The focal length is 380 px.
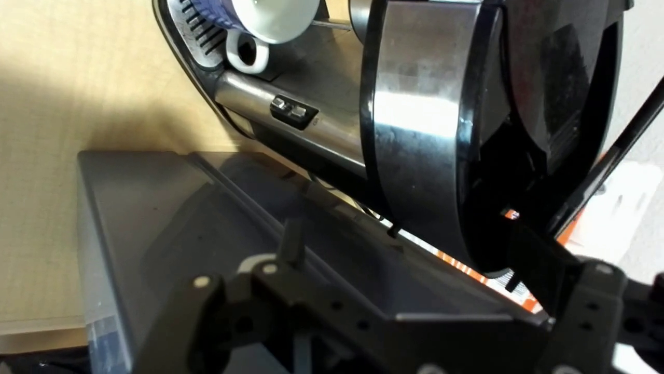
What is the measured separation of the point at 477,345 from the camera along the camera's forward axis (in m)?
0.09

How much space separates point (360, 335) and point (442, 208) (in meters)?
0.10

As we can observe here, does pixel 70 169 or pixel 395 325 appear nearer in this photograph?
pixel 395 325

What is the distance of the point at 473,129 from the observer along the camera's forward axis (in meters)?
0.14

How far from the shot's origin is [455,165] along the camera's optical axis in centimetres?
15.1

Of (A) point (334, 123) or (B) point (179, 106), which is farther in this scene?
(B) point (179, 106)

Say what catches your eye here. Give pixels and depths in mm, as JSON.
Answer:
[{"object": "cup", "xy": [277, 18], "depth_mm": 305}]

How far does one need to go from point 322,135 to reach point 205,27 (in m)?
0.20

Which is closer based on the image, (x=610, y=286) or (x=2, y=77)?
(x=610, y=286)

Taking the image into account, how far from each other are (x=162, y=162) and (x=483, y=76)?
0.31m

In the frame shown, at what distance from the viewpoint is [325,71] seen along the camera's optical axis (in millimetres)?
310

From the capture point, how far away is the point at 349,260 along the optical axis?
8.97 inches

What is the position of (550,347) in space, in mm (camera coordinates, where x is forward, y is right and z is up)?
(75, 43, -31)

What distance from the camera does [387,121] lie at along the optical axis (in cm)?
16.9

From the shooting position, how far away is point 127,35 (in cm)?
33.8

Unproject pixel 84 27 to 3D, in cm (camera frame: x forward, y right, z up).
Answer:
(31.8, -20.9, 13.4)

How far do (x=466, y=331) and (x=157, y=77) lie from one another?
36.9 cm

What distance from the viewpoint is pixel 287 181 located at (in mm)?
353
